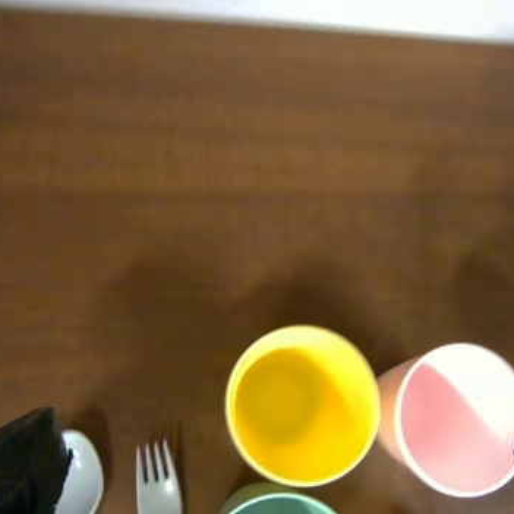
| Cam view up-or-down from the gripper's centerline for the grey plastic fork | down |
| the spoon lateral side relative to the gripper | left |
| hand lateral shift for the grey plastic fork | left: 8.6 cm |
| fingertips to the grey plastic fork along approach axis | 13.3 cm |
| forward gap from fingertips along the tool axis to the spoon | 11.9 cm |
